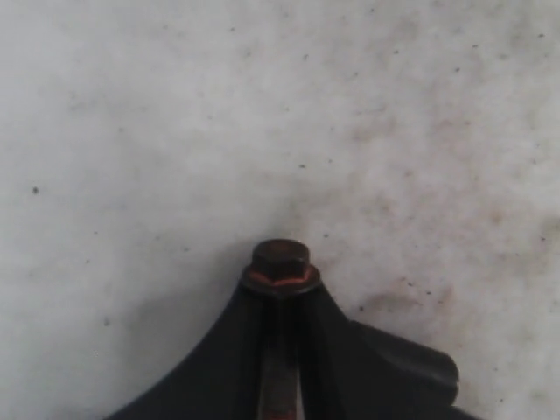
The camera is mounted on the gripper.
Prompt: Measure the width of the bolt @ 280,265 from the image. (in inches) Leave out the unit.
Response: 0.7

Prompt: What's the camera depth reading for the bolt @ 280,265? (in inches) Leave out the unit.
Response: 4.2

